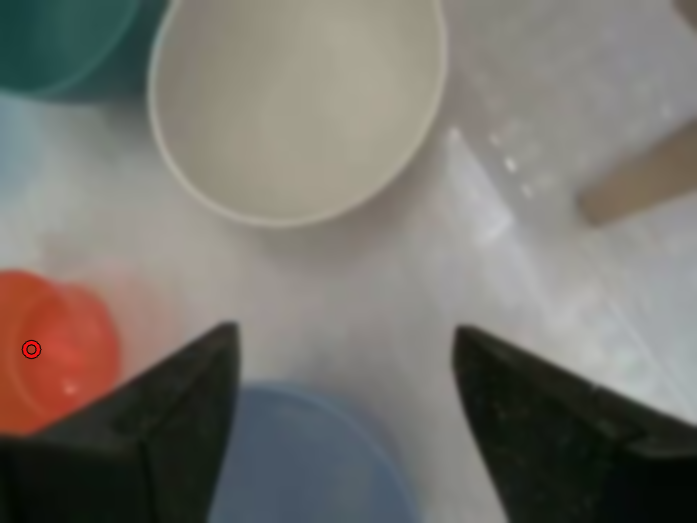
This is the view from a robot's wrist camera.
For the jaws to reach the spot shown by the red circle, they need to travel 8.4 inches to the left, 4.8 inches down and 8.0 inches forward.
